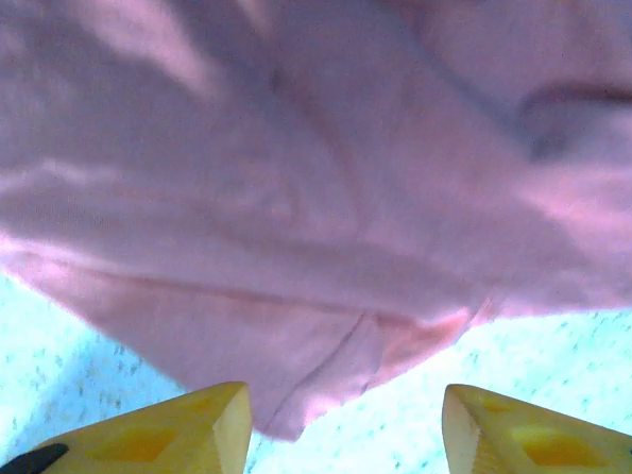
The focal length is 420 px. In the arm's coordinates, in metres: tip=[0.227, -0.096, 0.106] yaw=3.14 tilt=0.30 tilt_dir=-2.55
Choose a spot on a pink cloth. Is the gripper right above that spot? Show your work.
Pink cloth: at (282, 193)
Spot straight below the gripper: (292, 266)
Offset right in the image ≈ -0.003 m
Offset up in the image ≈ 0.032 m
Image right, in the arm's axes = (cos(yaw), sin(yaw)) = (cos(3.14), sin(3.14)) = (-1.000, 0.002)
Image up, in the arm's axes = (-sin(yaw), cos(yaw)) = (-0.002, -1.000)
Move = offset right · image right + offset up · image up = -0.003 · (-1.000, 0.002) + 0.032 · (-0.002, -1.000) = (0.003, -0.032) m
Goal = tip + move = (0.227, -0.096) + (0.003, -0.032) = (0.230, -0.128) m
Length of the move = √(0.003² + (-0.032)²) = 0.032 m
Lined up (within 0.02 m)? 0.032 ≥ 0.02, so no
